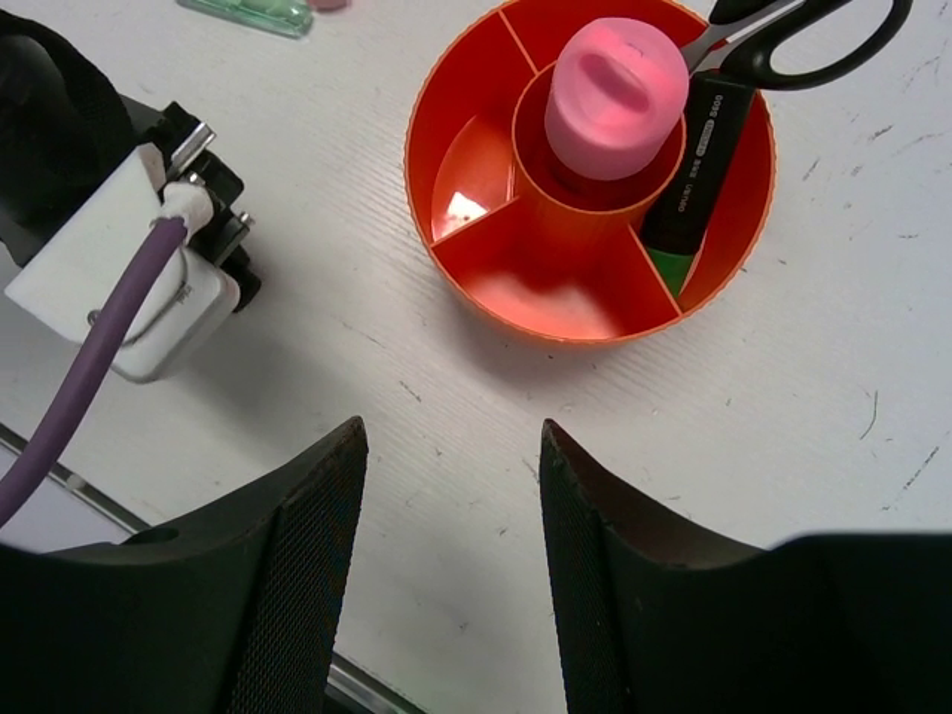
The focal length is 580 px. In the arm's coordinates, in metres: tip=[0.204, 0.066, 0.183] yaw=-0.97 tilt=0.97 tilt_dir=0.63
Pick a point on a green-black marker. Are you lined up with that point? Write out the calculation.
Green-black marker: at (696, 164)
Where the gripper would land, going straight down: (477, 421)
Offset right in the picture ≈ 0.090 m
Offset up in the picture ≈ 0.105 m
Picture right, in the arm's axes = (cos(yaw), sin(yaw)) = (cos(-0.97), sin(-0.97)) = (0.565, -0.825)
Picture up, in the arm's axes = (-sin(yaw), cos(yaw)) = (0.825, 0.565)
Move = offset right × picture right + offset up × picture up = 0.090 × (0.565, -0.825) + 0.105 × (0.825, 0.565) = (0.137, -0.015) m
Goal = tip + move = (0.204, 0.066) + (0.137, -0.015) = (0.341, 0.051) m
Length of the move = √(0.137² + (-0.015)²) = 0.138 m
Lined up (within 0.02 m)? 0.138 ≥ 0.02, so no
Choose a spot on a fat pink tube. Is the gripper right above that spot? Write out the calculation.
Fat pink tube: at (615, 97)
Where the gripper would land, going straight down: (477, 421)
Offset right in the picture ≈ 0.046 m
Offset up in the picture ≈ 0.098 m
Picture right, in the arm's axes = (cos(yaw), sin(yaw)) = (cos(-0.97), sin(-0.97)) = (0.565, -0.825)
Picture up, in the arm's axes = (-sin(yaw), cos(yaw)) = (0.825, 0.565)
Move = offset right × picture right + offset up × picture up = 0.046 × (0.565, -0.825) + 0.098 × (0.825, 0.565) = (0.107, 0.017) m
Goal = tip + move = (0.204, 0.066) + (0.107, 0.017) = (0.311, 0.083) m
Length of the move = √(0.107² + 0.017²) = 0.108 m
Lined up (within 0.02 m)? 0.108 ≥ 0.02, so no
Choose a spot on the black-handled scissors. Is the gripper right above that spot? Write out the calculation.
Black-handled scissors: at (787, 31)
Where the gripper would land, going straight down: (477, 421)
Offset right in the picture ≈ 0.117 m
Offset up in the picture ≈ 0.146 m
Picture right, in the arm's axes = (cos(yaw), sin(yaw)) = (cos(-0.97), sin(-0.97)) = (0.565, -0.825)
Picture up, in the arm's axes = (-sin(yaw), cos(yaw)) = (0.825, 0.565)
Move = offset right × picture right + offset up × picture up = 0.117 × (0.565, -0.825) + 0.146 × (0.825, 0.565) = (0.187, -0.014) m
Goal = tip + move = (0.204, 0.066) + (0.187, -0.014) = (0.391, 0.052) m
Length of the move = √(0.187² + (-0.014)²) = 0.188 m
Lined up (within 0.02 m)? 0.188 ≥ 0.02, so no
